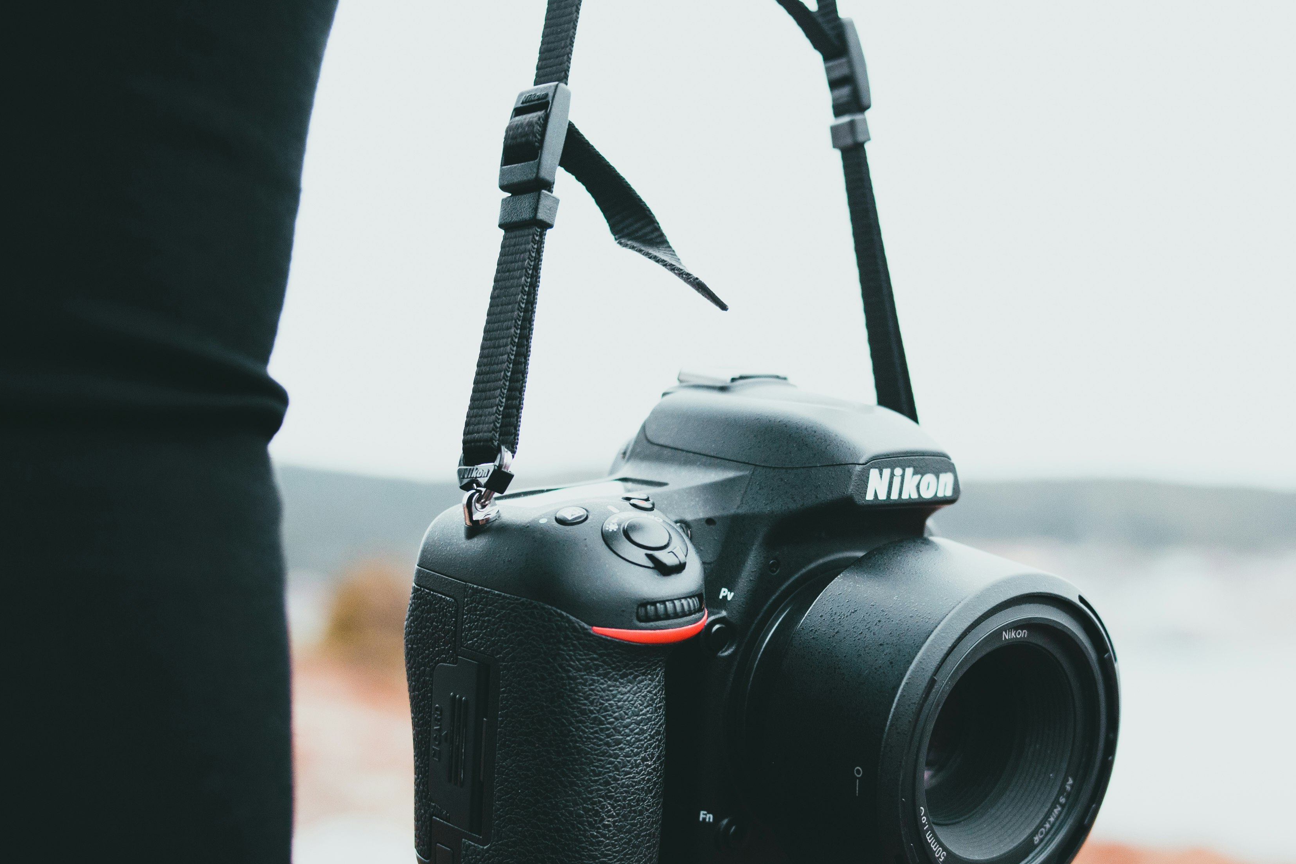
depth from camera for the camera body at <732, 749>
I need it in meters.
0.397
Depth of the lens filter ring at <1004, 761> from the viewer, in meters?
0.407
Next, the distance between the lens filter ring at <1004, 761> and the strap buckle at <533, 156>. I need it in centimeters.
16.2
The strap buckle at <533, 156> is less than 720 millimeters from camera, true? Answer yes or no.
yes
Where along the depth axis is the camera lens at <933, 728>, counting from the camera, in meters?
0.396
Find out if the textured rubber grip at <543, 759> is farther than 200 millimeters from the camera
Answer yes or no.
yes
